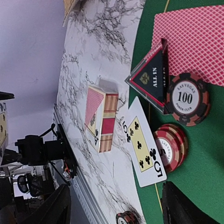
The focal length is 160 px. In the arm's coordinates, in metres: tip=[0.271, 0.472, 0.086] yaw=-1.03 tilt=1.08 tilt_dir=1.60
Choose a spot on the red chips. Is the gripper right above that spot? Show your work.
Red chips: pixel (171, 147)
Going straight down, the gripper lands at: (177, 170)
Gap right in the picture ~ -0.005 m
Gap up in the picture ~ 0.021 m
Picture right, in the arm's axes = (cos(yaw), sin(yaw)) = (cos(-1.03), sin(-1.03)) = (0.515, -0.857)
Picture up, in the arm's axes = (-sin(yaw), cos(yaw)) = (0.857, 0.515)
Move = gap right * picture right + gap up * picture up = -0.005 * (0.515, -0.857) + 0.021 * (0.857, 0.515) = (0.015, 0.015) m
Goal = tip + move = (0.271, 0.472) + (0.015, 0.015) = (0.286, 0.487) m
Distance to move = sqrt(0.015**2 + 0.015**2) = 0.021 m
Lined up (within 0.02 m)? 0.021 >= 0.02, so no
